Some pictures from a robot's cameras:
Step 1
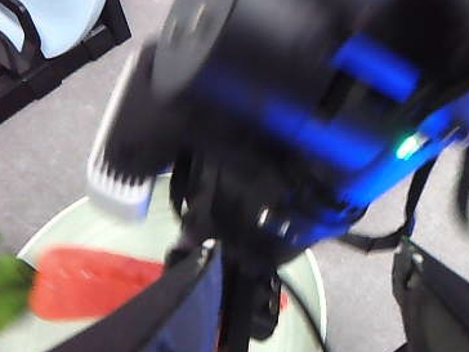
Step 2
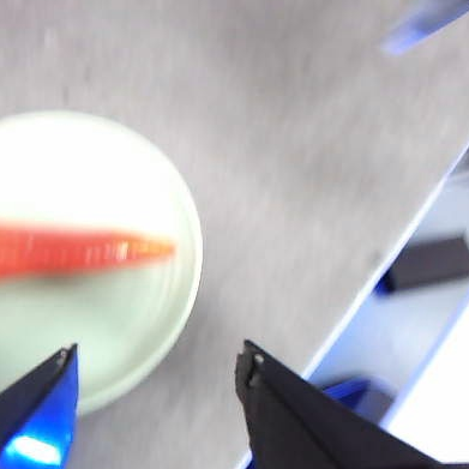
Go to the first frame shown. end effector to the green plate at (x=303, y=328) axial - 0.18 metres
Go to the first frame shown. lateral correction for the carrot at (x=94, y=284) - Left
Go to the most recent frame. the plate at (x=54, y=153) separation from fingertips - 0.28 metres
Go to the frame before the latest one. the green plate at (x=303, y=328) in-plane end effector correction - Left by 0.00 metres; down by 0.16 metres
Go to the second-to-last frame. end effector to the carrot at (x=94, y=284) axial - 0.19 metres
